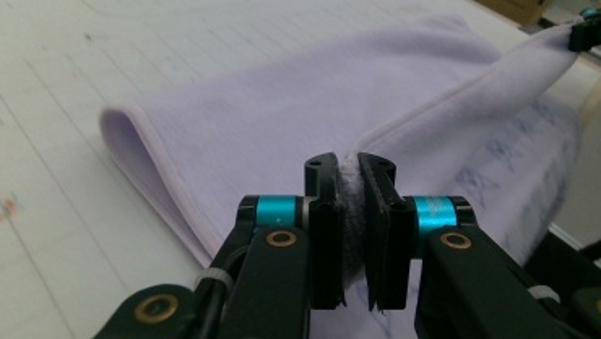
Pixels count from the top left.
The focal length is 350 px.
Out of the fabric at (293, 111) and the surface at (244, 253), which one is the farther away?
=> I'd go with the fabric at (293, 111).
Camera distance of the surface at (181, 85) (cm)? No need to be exact.
=> Estimated at 22 cm.
Tell me if the surface at (90, 195) is nearer to the camera than 33 cm. (Y/N)
=> Y
Where along the depth axis is the surface at (252, 192), counting from the camera (cm)? No need to be exact.
=> Close to 17 cm.
does the camera sit more than 9 cm from the surface at (5, 138)
(Y/N)
=> Y
Distance of the surface at (416, 98) from camera < 70 cm? (Y/N)
=> Y
Roughly how far is the surface at (5, 138) from the fabric at (293, 111) in the actual scene (cm)? No need to be exact.
=> Somewhere around 15 cm.
